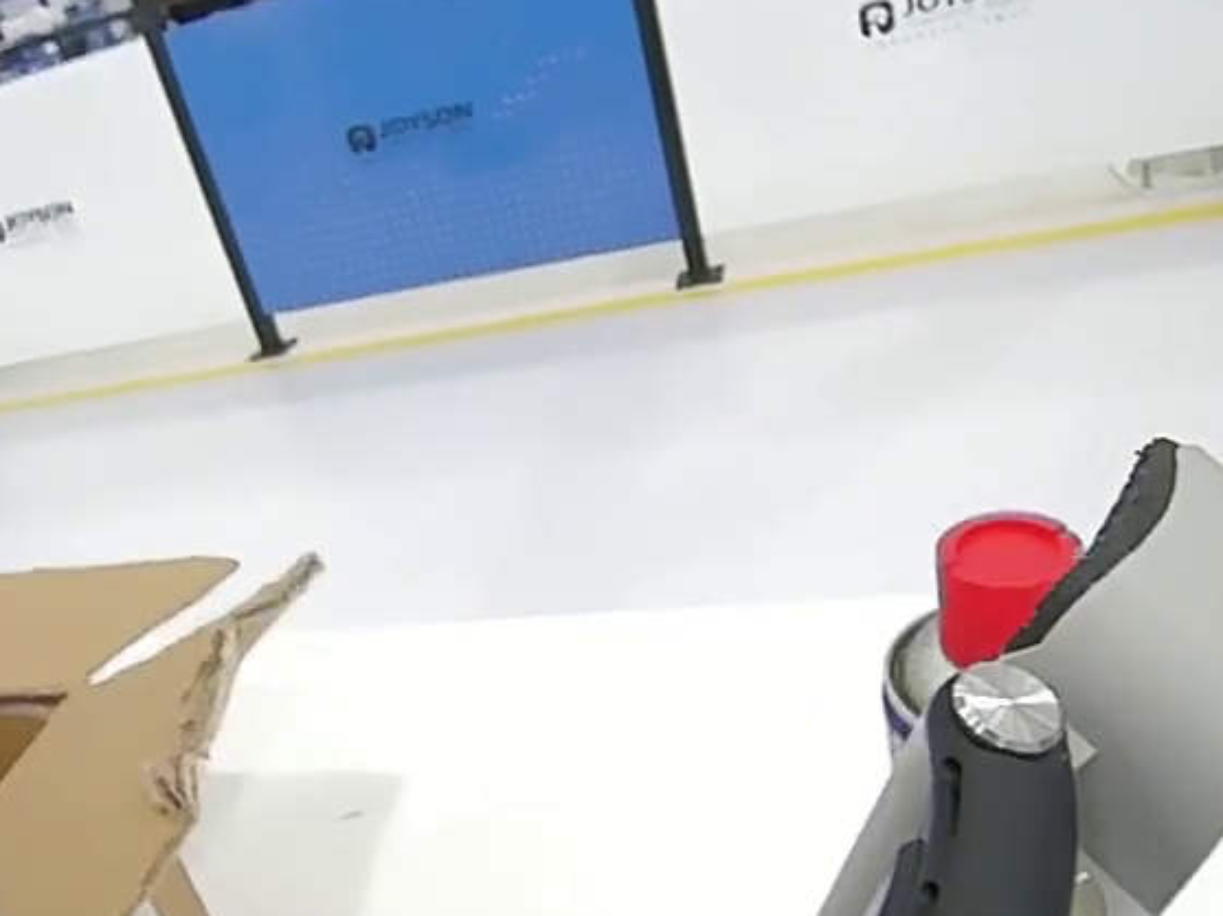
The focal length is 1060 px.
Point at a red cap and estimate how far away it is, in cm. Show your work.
Pixel: (1002, 565)
Opposite edges: (940, 636), (1037, 514)
Size in pixels = √((1037 - 940)² + (636 - 514)²) = 156 px
Physical size ≈ 3.8 cm
Distance from the camera = focal length · physical size / size in pixels = 1060 · 3.8 / 156 = 25.8 cm
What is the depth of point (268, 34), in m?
3.059
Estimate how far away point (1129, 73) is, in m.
2.474
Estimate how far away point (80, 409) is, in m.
3.668
